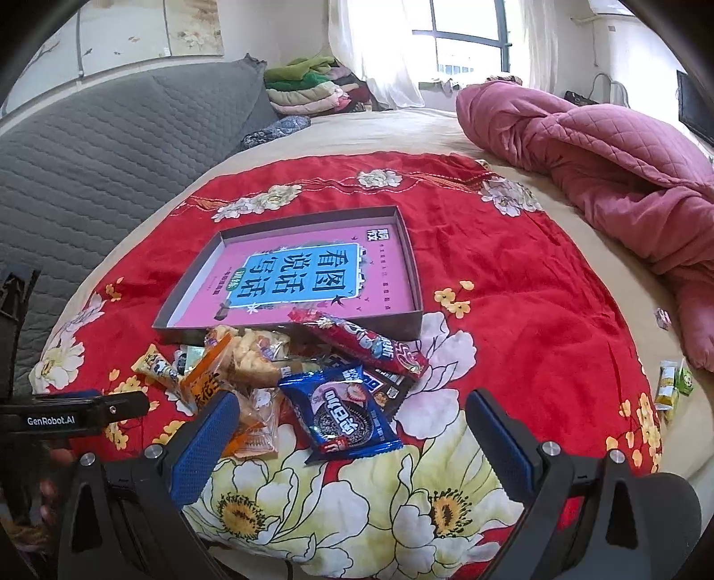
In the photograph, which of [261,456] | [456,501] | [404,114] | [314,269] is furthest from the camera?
[404,114]

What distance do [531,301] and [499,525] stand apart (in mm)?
237

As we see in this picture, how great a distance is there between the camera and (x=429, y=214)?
1.331 ft

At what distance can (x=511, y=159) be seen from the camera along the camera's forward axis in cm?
57.2

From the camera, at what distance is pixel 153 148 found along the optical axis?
0.641 metres

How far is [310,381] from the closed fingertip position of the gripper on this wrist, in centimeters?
6.7

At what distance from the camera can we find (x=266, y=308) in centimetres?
30.0

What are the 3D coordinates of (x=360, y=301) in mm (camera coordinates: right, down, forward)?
(7, -11, 290)

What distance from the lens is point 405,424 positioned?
0.633 ft

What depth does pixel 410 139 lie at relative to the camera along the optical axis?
0.796 meters

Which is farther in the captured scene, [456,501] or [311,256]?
[311,256]

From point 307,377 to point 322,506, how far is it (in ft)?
0.312

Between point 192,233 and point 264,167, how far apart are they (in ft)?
1.080

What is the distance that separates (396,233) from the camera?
0.381 metres

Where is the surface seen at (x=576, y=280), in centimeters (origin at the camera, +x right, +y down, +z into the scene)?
(29.8, -4.2, 27.6)

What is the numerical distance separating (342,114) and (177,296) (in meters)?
1.704

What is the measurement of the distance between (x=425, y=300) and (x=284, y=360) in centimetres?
15.8

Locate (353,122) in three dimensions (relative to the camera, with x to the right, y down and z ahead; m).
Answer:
(-0.002, -0.948, 1.137)

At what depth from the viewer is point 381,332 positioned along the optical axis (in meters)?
0.247

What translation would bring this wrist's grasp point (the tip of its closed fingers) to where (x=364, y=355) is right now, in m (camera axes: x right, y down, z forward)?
(0.007, -0.003, 0.083)

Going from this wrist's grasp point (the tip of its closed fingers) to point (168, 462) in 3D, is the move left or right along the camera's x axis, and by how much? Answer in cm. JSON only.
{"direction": "left", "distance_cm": 5.7}

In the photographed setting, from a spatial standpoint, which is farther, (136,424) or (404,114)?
(404,114)

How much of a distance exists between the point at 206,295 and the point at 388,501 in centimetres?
32.7

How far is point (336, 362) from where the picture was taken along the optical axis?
0.214m

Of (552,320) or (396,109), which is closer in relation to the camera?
(552,320)

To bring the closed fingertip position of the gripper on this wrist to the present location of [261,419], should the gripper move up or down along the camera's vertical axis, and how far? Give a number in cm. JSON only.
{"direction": "down", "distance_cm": 4.0}

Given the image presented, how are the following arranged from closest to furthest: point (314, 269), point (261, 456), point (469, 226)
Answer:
point (261, 456), point (314, 269), point (469, 226)
